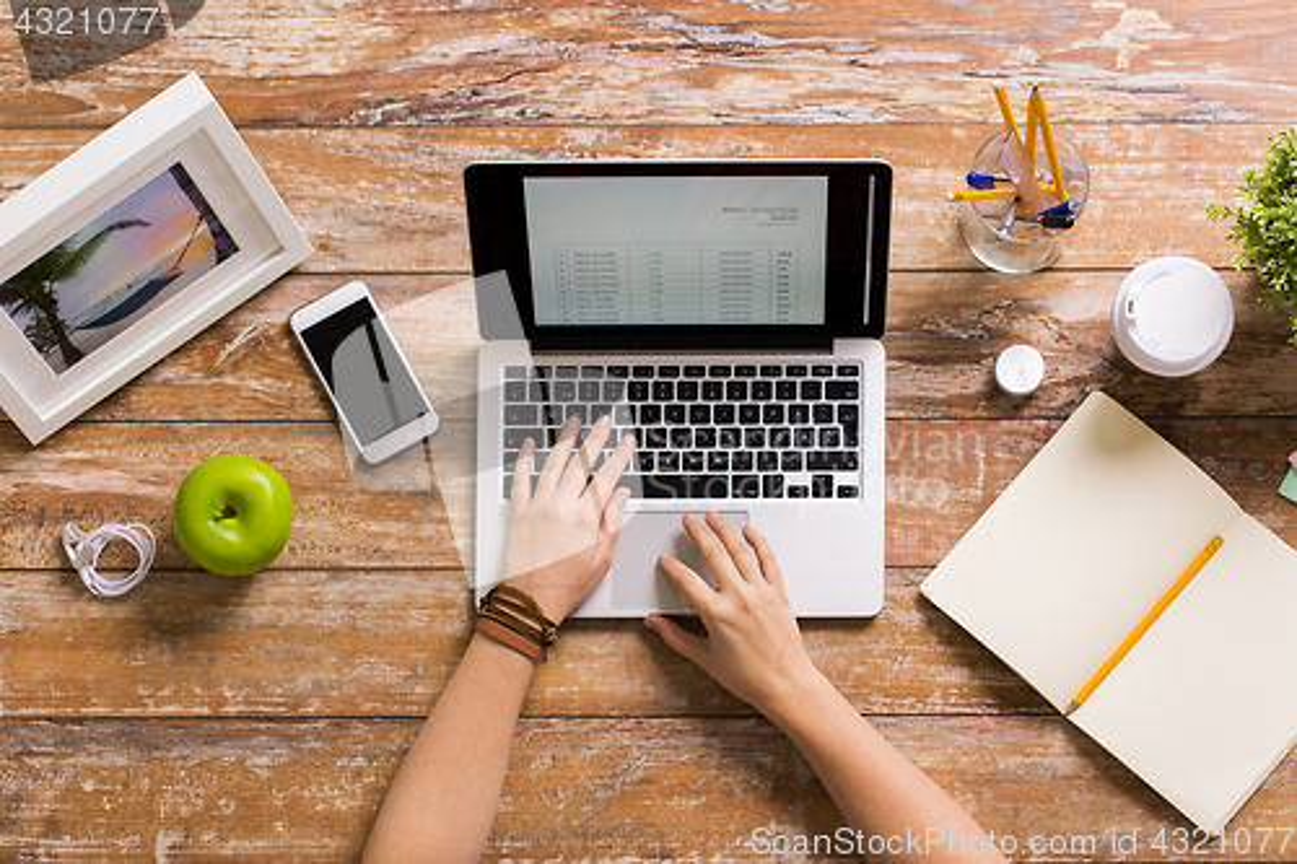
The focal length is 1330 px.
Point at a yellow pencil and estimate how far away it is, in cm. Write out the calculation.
Location: (1145, 624)
Edge pixels: (1067, 712), (1220, 538)
Apparent size = sqrt((1220 - 1067)^2 + (712 - 538)^2) = 232 px
Physical size ≈ 17.6 cm
Distance = focal length * physical size / apparent size = 1330 * 17.6 / 232 = 100.9 cm
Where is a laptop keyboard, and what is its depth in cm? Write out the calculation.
Location: (701, 424)
Edge pixels: (504, 408), (857, 439)
Apparent size = sqrt((857 - 504)^2 + (439 - 408)^2) = 354 px
Physical size ≈ 27.1 cm
Distance = focal length * physical size / apparent size = 1330 * 27.1 / 354 = 101.8 cm
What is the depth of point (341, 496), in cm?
104.7
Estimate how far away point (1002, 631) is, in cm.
101.5
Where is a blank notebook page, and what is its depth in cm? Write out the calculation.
Location: (1080, 548)
Edge pixels: (987, 644), (1173, 450)
Apparent size = sqrt((1173 - 987)^2 + (644 - 450)^2) = 269 px
Physical size ≈ 20.7 cm
Distance = focal length * physical size / apparent size = 1330 * 20.7 / 269 = 102.3 cm
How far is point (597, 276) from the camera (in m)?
0.98
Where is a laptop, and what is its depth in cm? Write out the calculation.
Location: (693, 359)
Edge pixels: (517, 162), (880, 603)
Apparent size = sqrt((880 - 517)^2 + (603 - 162)^2) = 571 px
Physical size ≈ 43.3 cm
Distance = focal length * physical size / apparent size = 1330 * 43.3 / 571 = 100.9 cm
